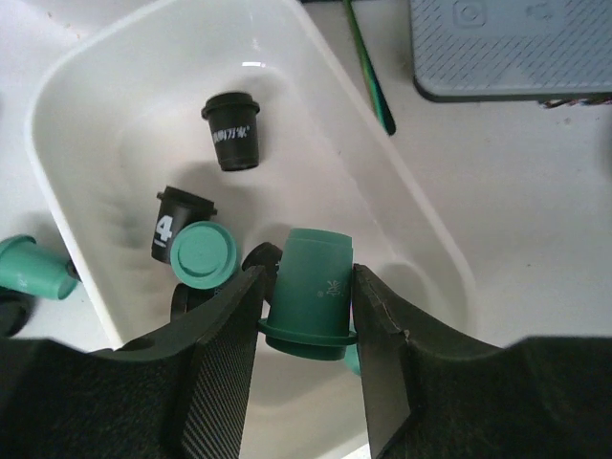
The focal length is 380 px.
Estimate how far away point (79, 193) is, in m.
0.207
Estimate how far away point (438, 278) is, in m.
0.194
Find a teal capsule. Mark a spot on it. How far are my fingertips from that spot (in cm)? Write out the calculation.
Where the fingertips would meet: pixel (294, 277), depth ≈ 14.9 cm
Teal capsule: pixel (308, 287), depth ≈ 12.9 cm
Forward = object depth - fingertip depth = 12.9 - 14.9 = -2.0 cm
Right of the fingertips ≈ 0.6 cm
Down from the fingertips ≈ 0.1 cm
Distance = √(forward² + right² + down²) = √((-2.0)² + 0.6² + 0.1²) = 2.1 cm
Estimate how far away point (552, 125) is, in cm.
24.8
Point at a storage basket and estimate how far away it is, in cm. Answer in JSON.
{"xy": [382, 210], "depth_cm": 23.0}
